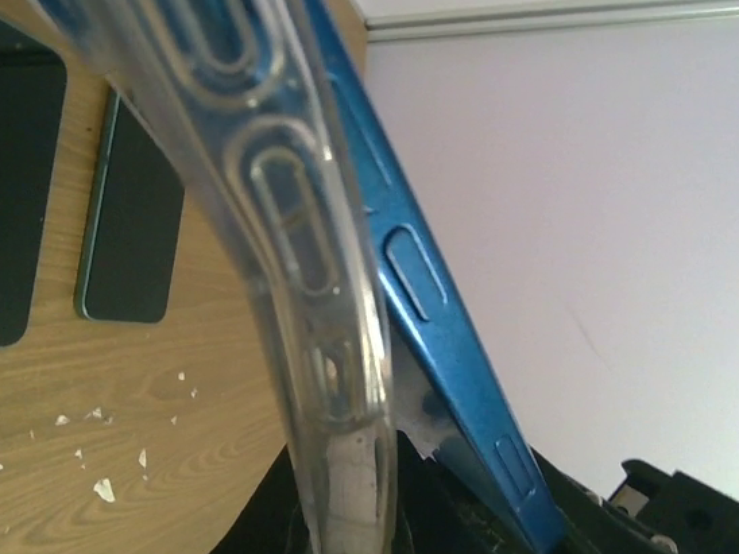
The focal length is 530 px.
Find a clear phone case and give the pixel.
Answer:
(309, 283)

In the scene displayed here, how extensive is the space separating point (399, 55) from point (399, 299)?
783 millimetres

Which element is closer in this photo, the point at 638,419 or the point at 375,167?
the point at 375,167

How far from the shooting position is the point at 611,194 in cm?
68.6

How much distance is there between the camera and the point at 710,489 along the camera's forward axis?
0.157m

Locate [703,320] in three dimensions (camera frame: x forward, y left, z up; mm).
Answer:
(650, -402, -52)

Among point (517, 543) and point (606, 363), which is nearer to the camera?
point (517, 543)

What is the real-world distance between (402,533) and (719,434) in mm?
725

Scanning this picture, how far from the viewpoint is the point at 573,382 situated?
27.14 inches

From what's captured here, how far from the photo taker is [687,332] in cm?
65.5

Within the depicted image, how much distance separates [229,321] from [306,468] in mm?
391

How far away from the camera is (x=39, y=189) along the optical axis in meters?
0.248

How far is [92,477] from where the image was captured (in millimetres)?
306

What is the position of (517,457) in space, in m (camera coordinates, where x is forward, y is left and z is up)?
(0.084, -0.023, -0.028)

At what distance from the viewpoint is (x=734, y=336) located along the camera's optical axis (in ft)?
2.099

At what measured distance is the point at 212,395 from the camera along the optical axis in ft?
1.388

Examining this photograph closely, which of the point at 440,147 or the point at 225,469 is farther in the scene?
the point at 440,147

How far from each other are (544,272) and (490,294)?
75mm
